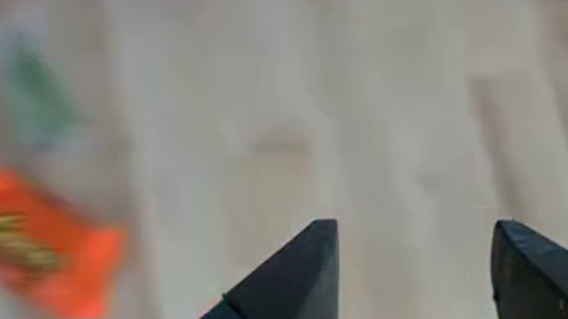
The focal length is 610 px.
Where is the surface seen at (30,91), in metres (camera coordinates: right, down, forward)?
(-0.128, -0.035, 0.335)

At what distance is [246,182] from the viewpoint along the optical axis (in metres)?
0.316

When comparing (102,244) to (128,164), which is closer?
(102,244)

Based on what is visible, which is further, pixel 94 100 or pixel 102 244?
pixel 94 100

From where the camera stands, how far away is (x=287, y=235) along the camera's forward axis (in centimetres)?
31.0

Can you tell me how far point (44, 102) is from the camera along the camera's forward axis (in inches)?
13.12

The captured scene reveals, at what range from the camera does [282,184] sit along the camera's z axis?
31.4cm

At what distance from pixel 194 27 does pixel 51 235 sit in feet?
0.408

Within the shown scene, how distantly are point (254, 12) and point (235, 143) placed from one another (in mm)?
71

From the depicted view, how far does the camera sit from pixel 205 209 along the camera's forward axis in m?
0.317

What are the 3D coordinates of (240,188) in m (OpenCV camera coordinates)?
(-0.021, 0.015, 0.316)

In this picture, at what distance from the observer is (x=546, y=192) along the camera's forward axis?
0.972ft

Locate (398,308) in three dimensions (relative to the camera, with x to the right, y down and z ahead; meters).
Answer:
(0.057, 0.074, 0.299)

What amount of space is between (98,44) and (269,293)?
0.284 m

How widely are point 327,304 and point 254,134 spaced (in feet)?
0.766

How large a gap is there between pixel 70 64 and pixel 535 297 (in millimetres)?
301

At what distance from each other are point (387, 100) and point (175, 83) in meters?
0.110

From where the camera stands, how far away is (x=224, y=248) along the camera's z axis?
313mm

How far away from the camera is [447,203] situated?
0.302m

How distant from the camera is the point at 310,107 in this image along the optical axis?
317 millimetres

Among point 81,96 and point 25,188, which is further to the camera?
point 81,96
